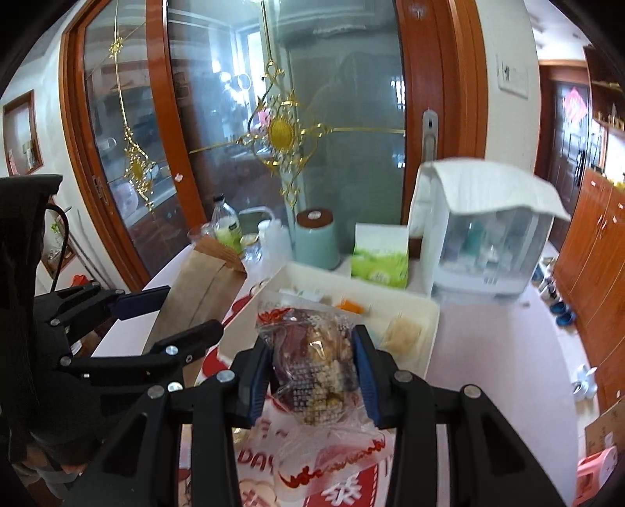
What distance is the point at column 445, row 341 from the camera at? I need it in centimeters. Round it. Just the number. 39
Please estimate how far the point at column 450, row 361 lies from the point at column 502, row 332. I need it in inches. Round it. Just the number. 6
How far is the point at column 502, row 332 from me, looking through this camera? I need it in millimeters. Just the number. 375
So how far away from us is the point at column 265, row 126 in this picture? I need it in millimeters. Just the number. 497
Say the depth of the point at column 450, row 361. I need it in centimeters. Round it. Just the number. 36
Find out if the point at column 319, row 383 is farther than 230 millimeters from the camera Nope
